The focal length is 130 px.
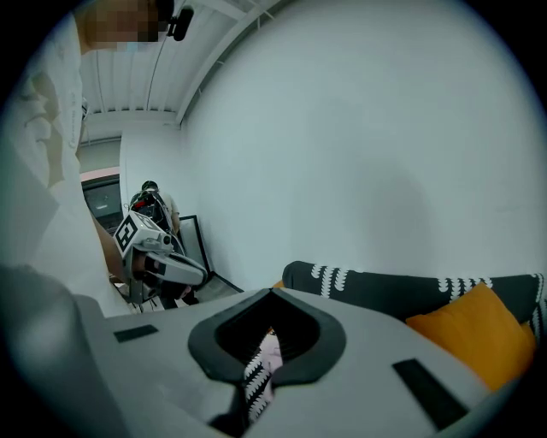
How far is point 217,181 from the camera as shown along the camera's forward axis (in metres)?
1.109

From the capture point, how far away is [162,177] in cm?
143.3

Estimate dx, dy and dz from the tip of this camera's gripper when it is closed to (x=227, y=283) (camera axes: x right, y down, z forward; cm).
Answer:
(-52.6, 66.8, 127.1)

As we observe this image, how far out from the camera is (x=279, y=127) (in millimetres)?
641

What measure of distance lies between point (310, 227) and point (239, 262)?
0.745m

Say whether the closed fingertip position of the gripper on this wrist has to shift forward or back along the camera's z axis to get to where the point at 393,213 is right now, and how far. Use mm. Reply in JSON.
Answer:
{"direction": "forward", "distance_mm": 292}

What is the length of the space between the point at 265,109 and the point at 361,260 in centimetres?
100.7

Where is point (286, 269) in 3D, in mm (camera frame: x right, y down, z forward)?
(79, 282, 740)

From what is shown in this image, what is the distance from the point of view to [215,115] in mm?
1001

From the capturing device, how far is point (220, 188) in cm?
108.8

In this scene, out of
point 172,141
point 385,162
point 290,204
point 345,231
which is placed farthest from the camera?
point 172,141

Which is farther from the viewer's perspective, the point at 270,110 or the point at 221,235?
the point at 221,235

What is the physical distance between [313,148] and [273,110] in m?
0.374

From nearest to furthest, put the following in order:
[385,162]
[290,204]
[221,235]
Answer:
1. [385,162]
2. [290,204]
3. [221,235]

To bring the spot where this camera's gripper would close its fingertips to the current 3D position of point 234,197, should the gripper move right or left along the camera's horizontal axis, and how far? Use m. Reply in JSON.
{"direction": "left", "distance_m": 0.300}

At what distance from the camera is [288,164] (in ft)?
2.162

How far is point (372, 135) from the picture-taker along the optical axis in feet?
1.254

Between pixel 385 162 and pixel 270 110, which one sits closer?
pixel 385 162

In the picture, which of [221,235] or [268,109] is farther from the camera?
[221,235]

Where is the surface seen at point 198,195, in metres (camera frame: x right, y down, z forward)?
(-0.903, -0.318, 1.416)

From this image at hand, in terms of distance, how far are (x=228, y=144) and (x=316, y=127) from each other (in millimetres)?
734

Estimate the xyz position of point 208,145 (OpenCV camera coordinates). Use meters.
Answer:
(-0.680, -0.790, 1.146)

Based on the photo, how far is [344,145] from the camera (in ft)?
1.522

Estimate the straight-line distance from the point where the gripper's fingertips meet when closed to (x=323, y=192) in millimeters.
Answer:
560

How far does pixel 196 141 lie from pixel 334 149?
1.628 m

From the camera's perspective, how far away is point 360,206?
0.483 m

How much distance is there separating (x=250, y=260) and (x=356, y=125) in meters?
1.061
